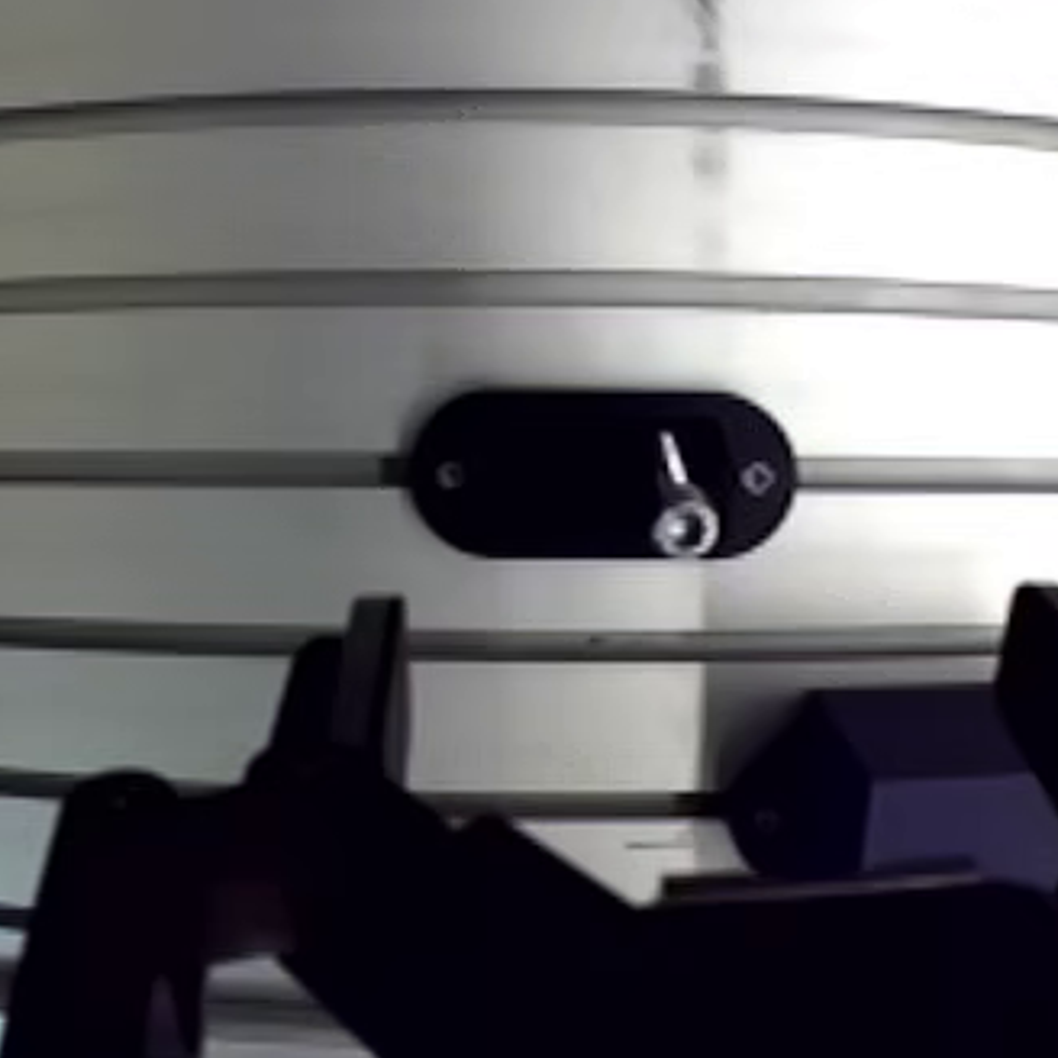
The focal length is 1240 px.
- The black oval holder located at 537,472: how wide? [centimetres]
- 4.5 centimetres
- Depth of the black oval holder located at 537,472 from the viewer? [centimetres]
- 33.0 centimetres
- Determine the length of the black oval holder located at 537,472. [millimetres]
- 109 millimetres
